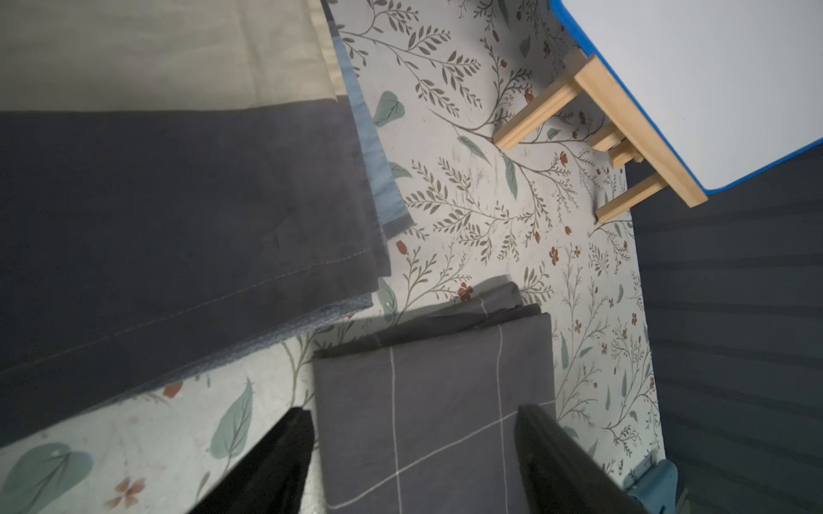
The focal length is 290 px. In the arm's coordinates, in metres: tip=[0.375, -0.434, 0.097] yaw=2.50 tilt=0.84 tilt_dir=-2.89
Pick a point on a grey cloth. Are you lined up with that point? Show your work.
Grey cloth: at (193, 238)
Where the gripper would land if it went straight down: (335, 375)
Offset right in the image ≈ -0.064 m
Offset up in the image ≈ 0.059 m
Image right, in the arm's axes = (cos(yaw), sin(yaw)) = (cos(2.50), sin(2.50)) = (-0.801, 0.598)
Image up, in the arm's axes = (-sin(yaw), cos(yaw)) = (-0.598, -0.801)
Move = offset right * image right + offset up * image up = -0.064 * (-0.801, 0.598) + 0.059 * (-0.598, -0.801) = (0.016, -0.086) m
Target = tip + move = (0.375, -0.434) + (0.016, -0.086) = (0.391, -0.520) m
Length of the move = sqrt(0.016^2 + (-0.086)^2) = 0.087 m
Lined up (within 0.02 m)? 0.087 >= 0.02, so no
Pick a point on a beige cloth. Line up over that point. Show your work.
Beige cloth: at (87, 54)
Where the gripper would land if it went straight down: (335, 375)
Offset right in the image ≈ -0.100 m
Offset up in the image ≈ 0.117 m
Image right, in the arm's axes = (cos(yaw), sin(yaw)) = (cos(2.50), sin(2.50)) = (-0.801, 0.598)
Image up, in the arm's axes = (-sin(yaw), cos(yaw)) = (-0.598, -0.801)
Move = offset right * image right + offset up * image up = -0.100 * (-0.801, 0.598) + 0.117 * (-0.598, -0.801) = (0.010, -0.154) m
Target = tip + move = (0.375, -0.434) + (0.010, -0.154) = (0.385, -0.588) m
Length of the move = sqrt(0.010^2 + (-0.154)^2) = 0.154 m
Lined up before the move (within 0.02 m)? 0.154 >= 0.02, so no
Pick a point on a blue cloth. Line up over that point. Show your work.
Blue cloth: at (392, 213)
Where the gripper would land if it went straight down: (335, 375)
Offset right in the image ≈ 0.032 m
Offset up in the image ≈ 0.086 m
Image right, in the arm's axes = (cos(yaw), sin(yaw)) = (cos(2.50), sin(2.50)) = (-0.801, 0.598)
Image up, in the arm's axes = (-sin(yaw), cos(yaw)) = (-0.598, -0.801)
Move = offset right * image right + offset up * image up = 0.032 * (-0.801, 0.598) + 0.086 * (-0.598, -0.801) = (-0.077, -0.050) m
Target = tip + move = (0.375, -0.434) + (-0.077, -0.050) = (0.298, -0.484) m
Length of the move = sqrt((-0.077)^2 + (-0.050)^2) = 0.092 m
Lined up before the move (within 0.02 m)? 0.092 >= 0.02, so no
